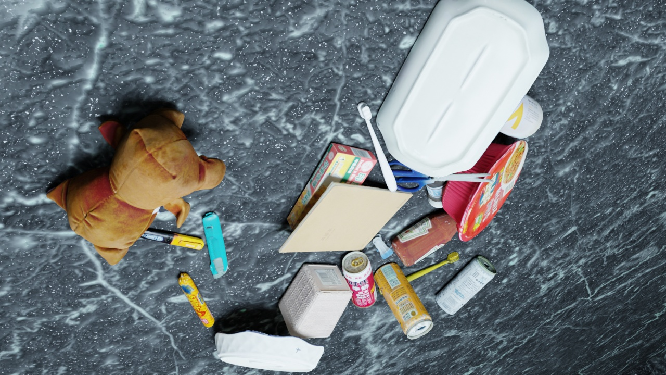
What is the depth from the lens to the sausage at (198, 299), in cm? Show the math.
Edges: (180, 272), (212, 326)
Real size parallel to the image plane ≈ 10.5 cm
Size in the image = √((212 - 180)² + (326 - 272)²) = 63 px
Focal length ≈ 480 px
Distance from the camera = focal length · real size / size in the image = 480 · 10.5 / 63 = 80.0 cm
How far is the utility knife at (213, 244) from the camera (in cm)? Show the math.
Edges: (209, 212), (220, 276)
Real size parallel to the image plane ≈ 10.2 cm
Size in the image = √((220 - 209)² + (276 - 212)²) = 65 px
Distance from the camera = focal length · real size / size in the image = 480 · 10.2 / 65 = 75.3 cm
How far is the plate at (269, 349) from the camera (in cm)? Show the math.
Edges: (214, 342), (322, 355)
Real size parallel to the image plane ≈ 20.0 cm
Size in the image = √((322 - 214)² + (355 - 342)²) = 109 px
Distance from the camera = focal length · real size / size in the image = 480 · 20.0 / 109 = 88.1 cm
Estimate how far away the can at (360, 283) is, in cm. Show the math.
Edges: (352, 251), (364, 308)
Real size parallel to the image plane ≈ 11.1 cm
Size in the image = √((364 - 352)² + (308 - 251)²) = 58 px
Distance from the camera = focal length · real size / size in the image = 480 · 11.1 / 58 = 91.9 cm
